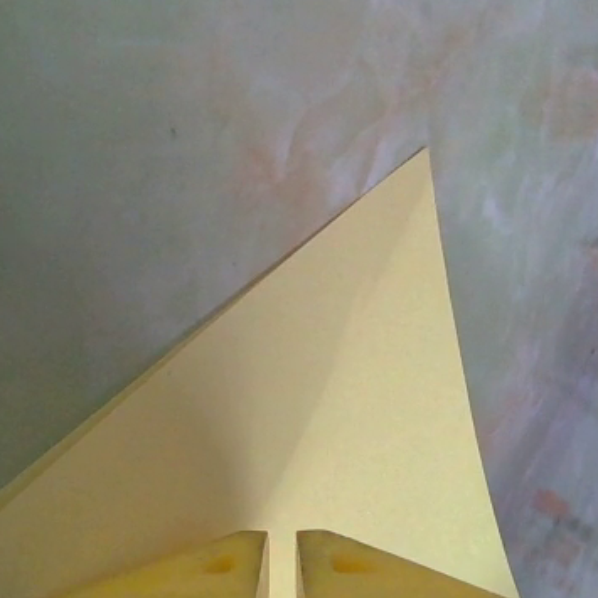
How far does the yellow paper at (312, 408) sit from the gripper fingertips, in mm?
18 millimetres.
